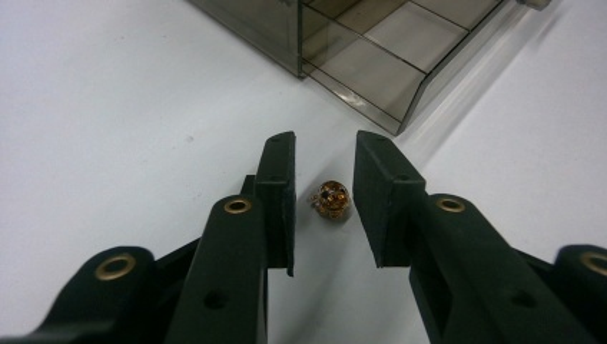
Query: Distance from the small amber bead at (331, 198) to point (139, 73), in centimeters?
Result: Around 11.0 cm.
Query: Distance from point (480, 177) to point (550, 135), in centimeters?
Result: Around 4.0 cm.
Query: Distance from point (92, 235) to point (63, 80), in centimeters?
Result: Around 8.3 cm.
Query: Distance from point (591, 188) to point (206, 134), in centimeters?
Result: Around 14.9 cm.
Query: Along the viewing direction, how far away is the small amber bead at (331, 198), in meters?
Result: Around 0.106 m.
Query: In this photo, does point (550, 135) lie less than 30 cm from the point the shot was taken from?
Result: Yes.
